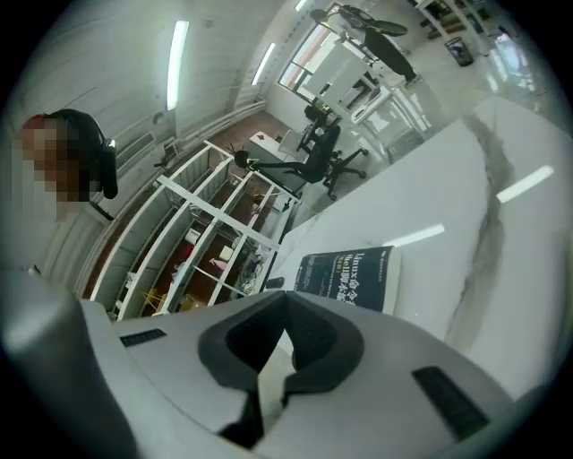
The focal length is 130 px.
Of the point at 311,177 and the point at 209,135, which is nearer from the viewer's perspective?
the point at 311,177

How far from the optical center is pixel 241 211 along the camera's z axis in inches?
85.41

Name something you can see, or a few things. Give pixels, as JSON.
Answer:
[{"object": "book", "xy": [350, 276]}]

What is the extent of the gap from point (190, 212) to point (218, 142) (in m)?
1.776

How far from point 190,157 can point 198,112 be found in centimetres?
91.3

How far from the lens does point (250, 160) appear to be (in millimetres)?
2103

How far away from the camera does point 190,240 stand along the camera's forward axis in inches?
55.12

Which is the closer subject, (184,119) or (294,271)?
(294,271)

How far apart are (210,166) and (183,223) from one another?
1175 mm

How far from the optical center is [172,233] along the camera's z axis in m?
1.262

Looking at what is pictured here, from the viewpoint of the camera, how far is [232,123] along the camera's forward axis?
2658 millimetres

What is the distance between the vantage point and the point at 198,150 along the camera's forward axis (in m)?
2.063

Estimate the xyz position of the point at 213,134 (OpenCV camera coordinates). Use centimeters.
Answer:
(-151.8, -192.0, 227.5)

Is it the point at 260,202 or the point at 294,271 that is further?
the point at 260,202

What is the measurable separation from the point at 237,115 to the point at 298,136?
2329mm

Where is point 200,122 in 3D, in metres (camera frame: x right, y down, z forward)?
(-1.760, -2.140, 2.082)

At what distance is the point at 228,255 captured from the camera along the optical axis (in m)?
1.452

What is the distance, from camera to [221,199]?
2.043 m
